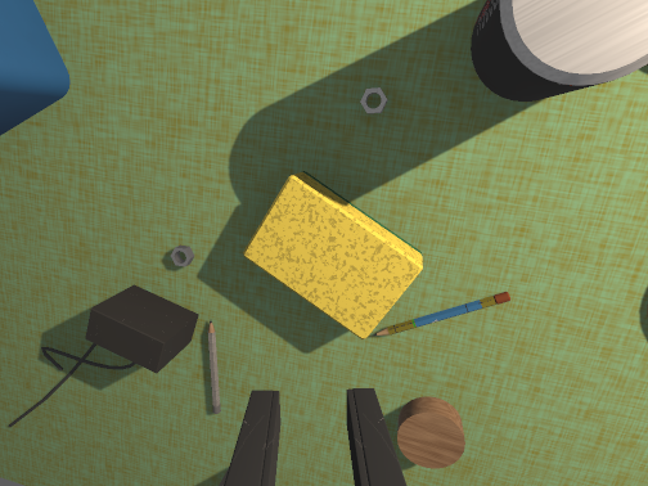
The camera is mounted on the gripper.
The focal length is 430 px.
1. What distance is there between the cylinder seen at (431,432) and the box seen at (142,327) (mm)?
245 mm
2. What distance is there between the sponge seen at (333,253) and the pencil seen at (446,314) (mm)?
101 mm
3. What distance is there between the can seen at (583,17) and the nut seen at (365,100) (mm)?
143 mm
